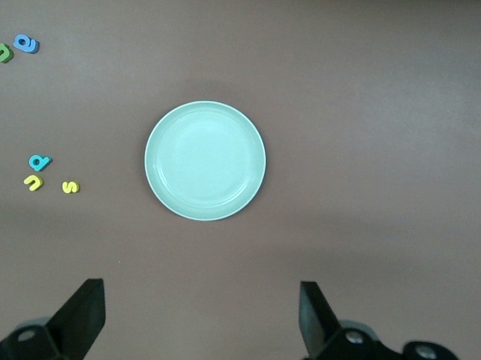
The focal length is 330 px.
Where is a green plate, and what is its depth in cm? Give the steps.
Location: (205, 160)
Edge pixels: (144, 161), (266, 161)
Span in the image = 266 - 144 = 122 px
Real span ≈ 20.0 cm
Depth = focal length × real span / span in the image = 330 × 20.0 / 122 = 54.1 cm
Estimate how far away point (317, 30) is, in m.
0.546
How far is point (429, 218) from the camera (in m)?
0.588
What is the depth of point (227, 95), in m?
0.557
